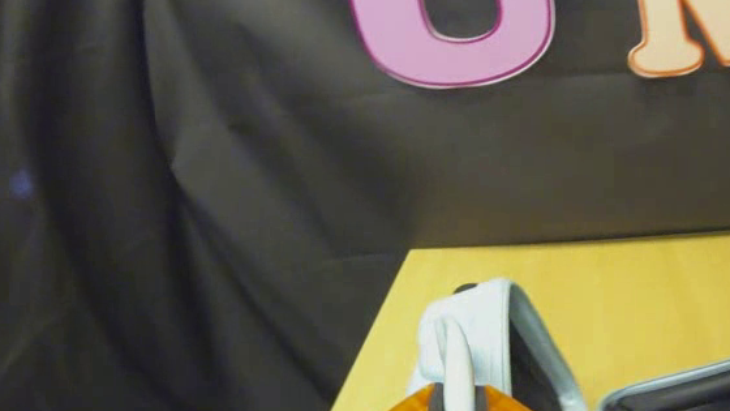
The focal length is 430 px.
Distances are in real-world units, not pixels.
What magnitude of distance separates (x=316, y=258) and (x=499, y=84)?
1.676 feet

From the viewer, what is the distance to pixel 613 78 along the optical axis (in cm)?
45.9

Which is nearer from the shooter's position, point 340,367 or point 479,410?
point 479,410

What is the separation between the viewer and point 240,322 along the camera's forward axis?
0.839 m

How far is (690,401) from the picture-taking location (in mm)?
273

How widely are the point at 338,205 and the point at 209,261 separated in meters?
0.299

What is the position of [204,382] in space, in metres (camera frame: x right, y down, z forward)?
(-0.369, 0.414, 0.778)

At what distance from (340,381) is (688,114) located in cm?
99.6

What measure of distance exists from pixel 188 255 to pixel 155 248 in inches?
3.02

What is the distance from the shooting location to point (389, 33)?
1.764ft

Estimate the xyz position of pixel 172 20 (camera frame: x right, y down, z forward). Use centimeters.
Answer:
(-37.9, -37.9, 64.6)

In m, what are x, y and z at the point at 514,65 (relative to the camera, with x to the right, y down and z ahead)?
(0.189, -0.214, 0.500)

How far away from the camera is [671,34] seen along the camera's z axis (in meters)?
0.391

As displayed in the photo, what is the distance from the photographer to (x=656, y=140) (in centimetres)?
48.1

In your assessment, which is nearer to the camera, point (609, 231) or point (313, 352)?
point (609, 231)

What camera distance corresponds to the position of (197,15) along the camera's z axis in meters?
0.623

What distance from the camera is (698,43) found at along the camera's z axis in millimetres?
380

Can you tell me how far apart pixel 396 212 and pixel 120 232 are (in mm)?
507

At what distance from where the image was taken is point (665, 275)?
0.486 meters

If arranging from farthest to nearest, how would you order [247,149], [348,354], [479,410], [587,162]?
[348,354] > [247,149] > [587,162] > [479,410]

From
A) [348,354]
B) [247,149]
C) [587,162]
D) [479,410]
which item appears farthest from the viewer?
[348,354]

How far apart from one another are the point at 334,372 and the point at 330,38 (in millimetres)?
833

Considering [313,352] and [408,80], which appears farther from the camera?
[313,352]
